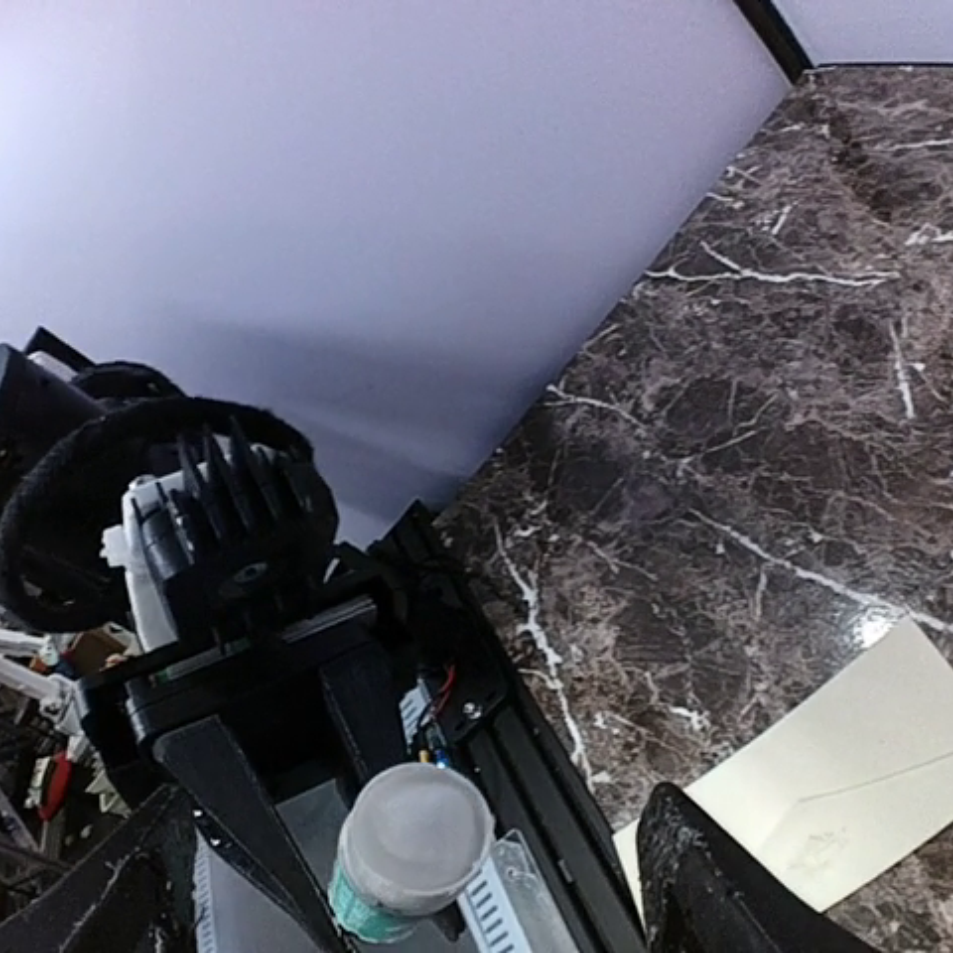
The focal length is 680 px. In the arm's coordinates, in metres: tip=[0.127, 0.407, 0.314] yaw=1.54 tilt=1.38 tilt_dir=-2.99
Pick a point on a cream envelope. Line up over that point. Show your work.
Cream envelope: pixel (894, 749)
Where the gripper would land: (416, 823)
Gap right in the image ≈ 0.047 m
Gap up in the image ≈ 0.076 m
Image right, in the arm's axes = (cos(yaw), sin(yaw)) = (cos(1.54), sin(1.54)) = (0.031, 1.000)
Image up, in the arm's axes = (-sin(yaw), cos(yaw)) = (-1.000, 0.031)
Move = gap right × image right + gap up × image up = 0.047 × (0.031, 1.000) + 0.076 × (-1.000, 0.031) = (-0.075, 0.049) m
Target = tip + move = (0.127, 0.407) + (-0.075, 0.049) = (0.052, 0.456) m
Distance to move = √((-0.075)² + 0.049²) = 0.090 m
Lined up before moving (within 0.02 m)? 0.090 ≥ 0.02, so no
